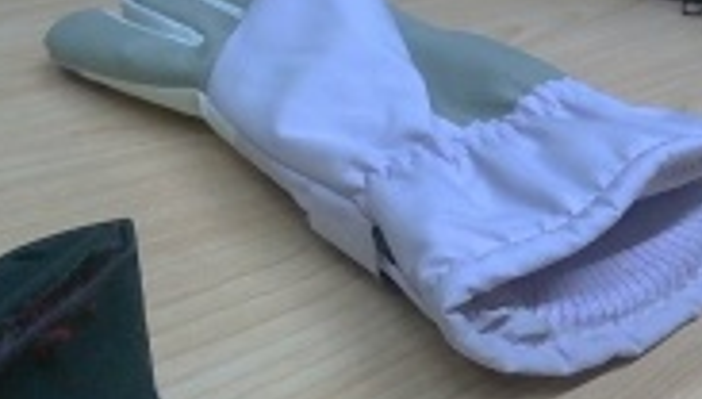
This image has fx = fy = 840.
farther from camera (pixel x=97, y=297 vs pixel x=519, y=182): pixel x=519, y=182
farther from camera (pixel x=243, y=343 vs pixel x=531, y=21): pixel x=531, y=21
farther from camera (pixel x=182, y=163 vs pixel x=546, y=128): pixel x=182, y=163
